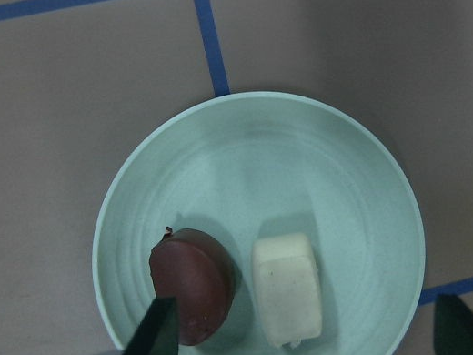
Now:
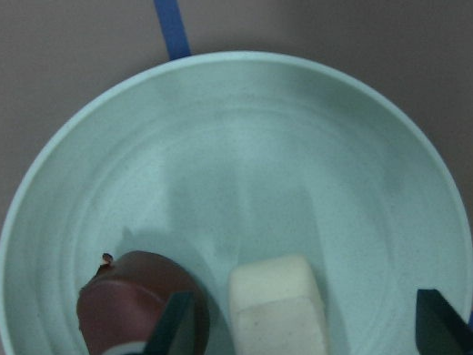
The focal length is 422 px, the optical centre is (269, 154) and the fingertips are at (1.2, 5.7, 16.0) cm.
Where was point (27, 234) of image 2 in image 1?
[115, 212]
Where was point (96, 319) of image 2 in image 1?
[163, 269]
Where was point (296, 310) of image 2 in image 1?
[298, 265]
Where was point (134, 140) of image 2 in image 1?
[188, 150]
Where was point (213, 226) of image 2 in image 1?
[240, 213]
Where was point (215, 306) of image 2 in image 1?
[239, 272]
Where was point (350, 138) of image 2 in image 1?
[339, 154]
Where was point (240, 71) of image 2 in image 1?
[263, 105]
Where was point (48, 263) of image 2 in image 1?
[125, 235]
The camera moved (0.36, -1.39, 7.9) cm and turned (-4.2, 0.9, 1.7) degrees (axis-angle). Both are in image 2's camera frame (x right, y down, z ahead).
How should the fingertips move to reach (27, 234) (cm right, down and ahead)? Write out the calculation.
In image 1: (115, 212)
Lens distortion: small
Without the rotation = (115, 212) rotated by (4.2, -0.9, -1.7) degrees = (110, 186)
Disparity in x = 110 − 27 = 83 px
Pixels from centre = 110 − 269 = -159 px
Depth = (focal length × move right − pixels from centre × move ahead) ÷ disparity = (422 × 0.36 − (-159) × 7.9) ÷ 83 = (151.92 − (-1256.1)) ÷ 83 = 1408.02 ÷ 83 = 17.0 cm
Right of the camera = (x − centre x) × depth ÷ focal length = (27 − 269) × 17.0 ÷ 422 = -9.7 cm
Down from the camera = (y − centre y) × depth ÷ focal length = (234 − 154) × 17.0 ÷ 422 = 3.2 cm
Offset = (right, down, depth) − fingertips = (-9.7, 3.2, 17.0) − (1.2, 5.7, 16.0) = (-10.9, -2.5, 1.0) cm
If I closed now, would that point be between the fingertips? no
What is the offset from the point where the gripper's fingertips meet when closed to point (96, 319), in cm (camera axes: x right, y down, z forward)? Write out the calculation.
In image 1: (163, 269)
Lens distortion: small
Without the rotation = (163, 269) rotated by (4.2, -0.9, -1.7) degrees = (161, 240)
Disparity in y = 240 − 319 = -79 px
Pixels from centre = 240 − 154 = 86 px
Depth = (focal length × move down − pixels from centre × move ahead) ÷ disparity = (422 × (-1.39) − 86 × 7.9) ÷ (-79) = (-586.58 − 679.4) ÷ (-79) = -1265.98 ÷ (-79) = 16.0 cm
Right of the camera = (x − centre x) × depth ÷ focal length = (96 − 269) × 16.0 ÷ 422 = -6.6 cm
Down from the camera = (y − centre y) × depth ÷ focal length = (319 − 154) × 16.0 ÷ 422 = 6.3 cm
Offset = (right, down, depth) − fingertips = (-6.6, 6.3, 16.0) − (1.2, 5.7, 16.0) = (-7.8, 0.6, 0.0) cm
If I closed now, would that point be between the fingertips? no
